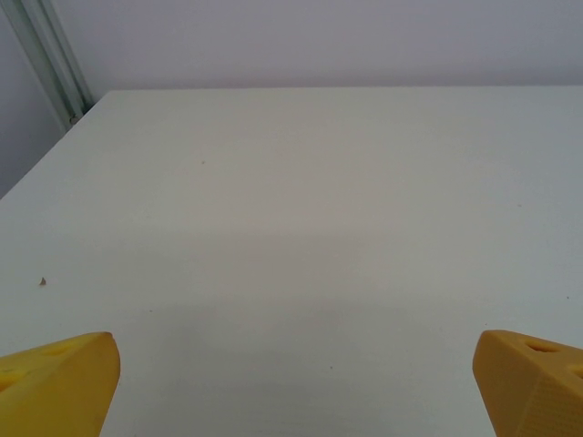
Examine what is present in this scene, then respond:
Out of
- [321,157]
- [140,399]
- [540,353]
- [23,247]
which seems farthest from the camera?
[321,157]

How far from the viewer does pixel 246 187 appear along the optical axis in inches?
11.03

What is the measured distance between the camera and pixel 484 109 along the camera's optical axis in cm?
36.9

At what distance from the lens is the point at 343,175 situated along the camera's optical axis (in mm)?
290

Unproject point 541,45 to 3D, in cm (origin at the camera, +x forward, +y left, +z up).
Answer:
(37.3, -26.7, 18.3)

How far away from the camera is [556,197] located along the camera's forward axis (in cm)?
27.3

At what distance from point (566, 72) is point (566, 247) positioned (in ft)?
0.88

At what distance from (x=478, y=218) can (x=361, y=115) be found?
160mm

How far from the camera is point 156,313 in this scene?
0.20m

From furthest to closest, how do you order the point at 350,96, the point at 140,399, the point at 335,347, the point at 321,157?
the point at 350,96 → the point at 321,157 → the point at 335,347 → the point at 140,399

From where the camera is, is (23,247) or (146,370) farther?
(23,247)

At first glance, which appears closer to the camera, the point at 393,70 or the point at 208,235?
the point at 208,235

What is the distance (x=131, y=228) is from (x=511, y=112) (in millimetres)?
376

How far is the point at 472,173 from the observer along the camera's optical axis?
29.6cm

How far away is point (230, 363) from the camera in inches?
7.05

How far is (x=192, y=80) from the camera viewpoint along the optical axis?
430 millimetres

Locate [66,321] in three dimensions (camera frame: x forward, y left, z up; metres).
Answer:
(0.196, 0.123, -0.057)

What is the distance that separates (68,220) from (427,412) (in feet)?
0.84

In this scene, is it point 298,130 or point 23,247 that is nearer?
point 23,247

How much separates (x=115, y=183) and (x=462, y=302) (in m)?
0.27

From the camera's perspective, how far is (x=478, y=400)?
168mm

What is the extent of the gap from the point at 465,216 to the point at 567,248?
0.07 m

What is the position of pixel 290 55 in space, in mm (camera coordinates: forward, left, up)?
(402, -2, 184)
